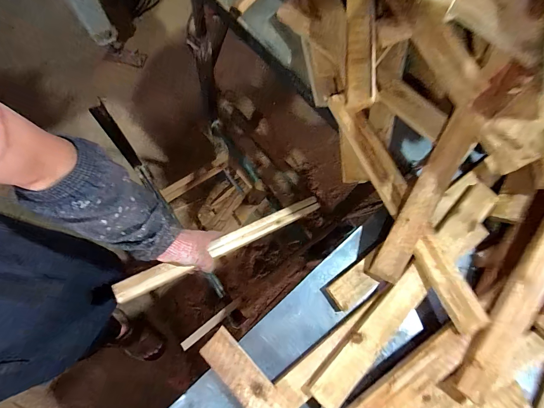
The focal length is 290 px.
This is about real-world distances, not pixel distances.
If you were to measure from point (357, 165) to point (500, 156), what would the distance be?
230 mm

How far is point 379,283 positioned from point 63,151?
0.52 metres

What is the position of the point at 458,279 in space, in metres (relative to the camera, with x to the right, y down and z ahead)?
(0.319, 0.128, 0.494)

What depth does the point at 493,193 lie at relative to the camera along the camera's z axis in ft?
1.91

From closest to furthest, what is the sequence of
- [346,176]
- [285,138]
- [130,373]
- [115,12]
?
[346,176]
[130,373]
[285,138]
[115,12]

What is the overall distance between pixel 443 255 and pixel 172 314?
37.34 inches

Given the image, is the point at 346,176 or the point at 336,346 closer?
the point at 336,346

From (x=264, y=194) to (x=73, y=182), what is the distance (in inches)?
20.53

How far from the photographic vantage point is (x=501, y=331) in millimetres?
466

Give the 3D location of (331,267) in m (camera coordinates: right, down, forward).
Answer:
(0.110, 0.118, 0.537)

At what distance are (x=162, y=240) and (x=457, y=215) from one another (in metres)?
0.55

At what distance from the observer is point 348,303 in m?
0.50

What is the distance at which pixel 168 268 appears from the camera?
0.58m

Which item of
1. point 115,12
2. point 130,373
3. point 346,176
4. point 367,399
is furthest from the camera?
point 115,12

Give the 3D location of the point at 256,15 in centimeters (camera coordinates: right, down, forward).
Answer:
(-3.9, -48.1, 73.7)

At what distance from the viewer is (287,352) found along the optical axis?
479 mm

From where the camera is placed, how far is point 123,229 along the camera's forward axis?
450 millimetres

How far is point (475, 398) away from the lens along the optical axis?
0.44 m

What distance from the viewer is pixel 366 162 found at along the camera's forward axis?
57.4cm

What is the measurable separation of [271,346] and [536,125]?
49.6 centimetres

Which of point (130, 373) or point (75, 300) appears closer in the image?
point (75, 300)

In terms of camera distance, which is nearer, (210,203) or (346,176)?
(346,176)

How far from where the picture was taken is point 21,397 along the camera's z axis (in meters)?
0.99
